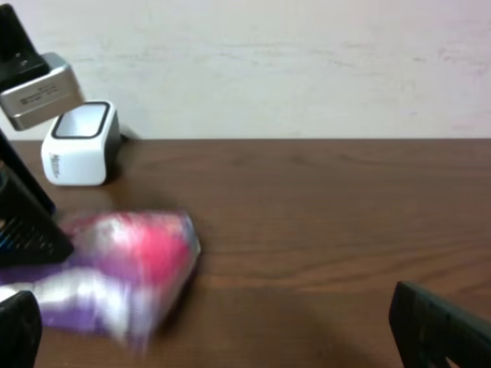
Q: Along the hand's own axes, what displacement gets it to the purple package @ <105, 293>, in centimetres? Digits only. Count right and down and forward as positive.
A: (-7.2, 9.3, 11.8)
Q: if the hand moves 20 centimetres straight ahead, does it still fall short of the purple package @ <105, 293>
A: No
